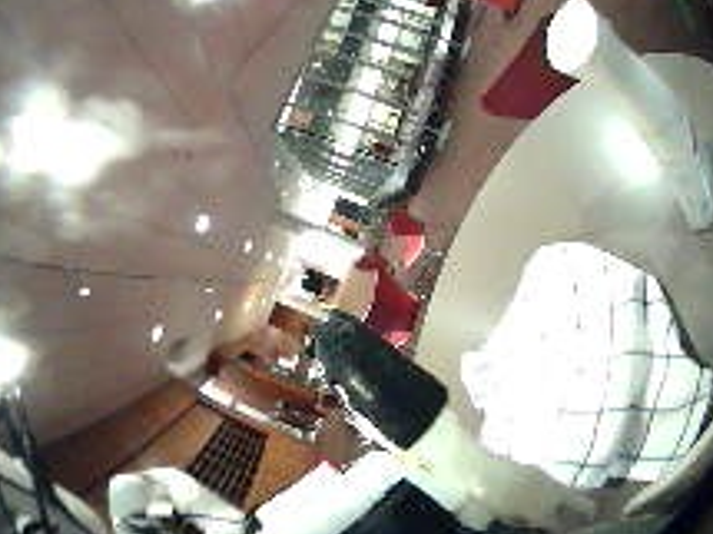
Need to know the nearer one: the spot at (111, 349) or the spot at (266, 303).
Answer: That would be the spot at (111, 349).
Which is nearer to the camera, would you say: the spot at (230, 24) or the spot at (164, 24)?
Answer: That's the spot at (164, 24).
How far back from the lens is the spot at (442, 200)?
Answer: 3.27 m.
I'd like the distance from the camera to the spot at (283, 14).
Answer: 2.32 m or so.
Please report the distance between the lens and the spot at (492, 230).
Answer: I'd estimate 0.61 m.
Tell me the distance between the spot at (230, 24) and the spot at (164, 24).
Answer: Straight line: 0.95 m.
